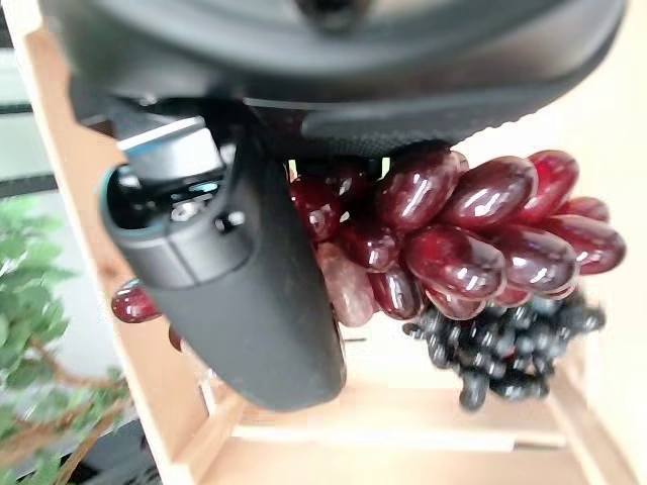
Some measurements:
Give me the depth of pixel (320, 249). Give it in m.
0.097 m

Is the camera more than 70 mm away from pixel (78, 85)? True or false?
false

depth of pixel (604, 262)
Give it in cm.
9.3 cm

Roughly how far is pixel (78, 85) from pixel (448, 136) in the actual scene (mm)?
71 mm

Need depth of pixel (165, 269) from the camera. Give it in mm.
53 mm

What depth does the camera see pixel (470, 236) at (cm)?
8.3 cm

